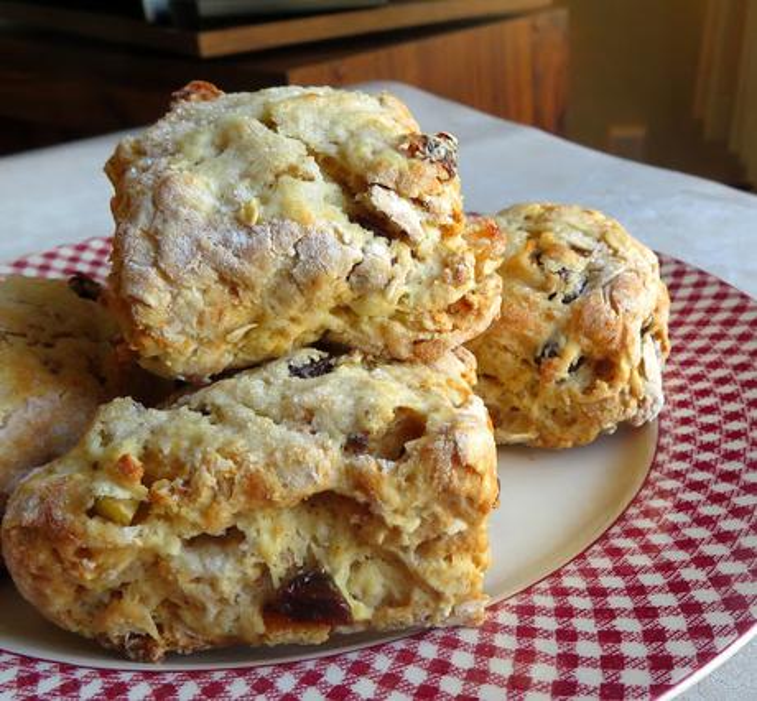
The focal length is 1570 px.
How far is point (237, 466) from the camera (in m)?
0.249
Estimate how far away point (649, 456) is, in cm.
30.9
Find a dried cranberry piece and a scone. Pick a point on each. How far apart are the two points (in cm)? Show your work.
Dried cranberry piece: pixel (313, 599), depth ≈ 25.4 cm
Scone: pixel (293, 231), depth ≈ 26.3 cm
Gap in the image plane ≈ 6.0 cm
Depth gap = 26.3 − 25.4 = 0.9 cm
Total distance = √(gap in the image plane² + depth gap²) = √(6.0² + 0.9²) = 6.1 cm
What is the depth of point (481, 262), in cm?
27.9
